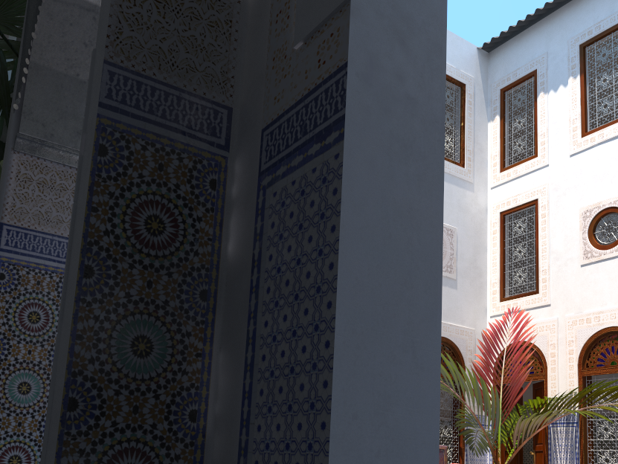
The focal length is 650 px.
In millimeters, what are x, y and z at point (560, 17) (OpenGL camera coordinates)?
(2524, 2113, -7038)

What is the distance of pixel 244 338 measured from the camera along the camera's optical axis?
3.81 ft

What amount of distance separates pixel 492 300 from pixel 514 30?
2.92 meters

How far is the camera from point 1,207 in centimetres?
214

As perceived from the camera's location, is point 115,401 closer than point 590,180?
Yes

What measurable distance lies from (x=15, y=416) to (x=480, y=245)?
5.69 m

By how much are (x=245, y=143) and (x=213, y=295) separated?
1.02 feet

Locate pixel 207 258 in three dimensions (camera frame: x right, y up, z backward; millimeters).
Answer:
(-198, -52, -1276)

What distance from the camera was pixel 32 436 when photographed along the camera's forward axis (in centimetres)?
197

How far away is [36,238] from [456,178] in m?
5.43

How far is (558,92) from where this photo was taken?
677 centimetres

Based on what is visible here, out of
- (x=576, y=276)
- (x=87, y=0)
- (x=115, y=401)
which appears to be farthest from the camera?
(x=576, y=276)

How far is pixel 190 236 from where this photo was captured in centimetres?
127

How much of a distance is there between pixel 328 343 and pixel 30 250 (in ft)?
5.07

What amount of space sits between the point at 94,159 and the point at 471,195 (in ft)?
20.4

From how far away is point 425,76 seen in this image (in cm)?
82

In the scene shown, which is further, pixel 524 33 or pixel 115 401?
pixel 524 33

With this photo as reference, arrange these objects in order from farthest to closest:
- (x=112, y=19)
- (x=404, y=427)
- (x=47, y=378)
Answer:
(x=47, y=378) > (x=112, y=19) > (x=404, y=427)

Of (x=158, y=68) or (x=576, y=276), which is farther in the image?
(x=576, y=276)

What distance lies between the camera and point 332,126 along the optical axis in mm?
1049

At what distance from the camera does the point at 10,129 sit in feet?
7.37

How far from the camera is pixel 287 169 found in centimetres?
114

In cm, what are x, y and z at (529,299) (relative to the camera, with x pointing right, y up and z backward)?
(215, -65, -634)
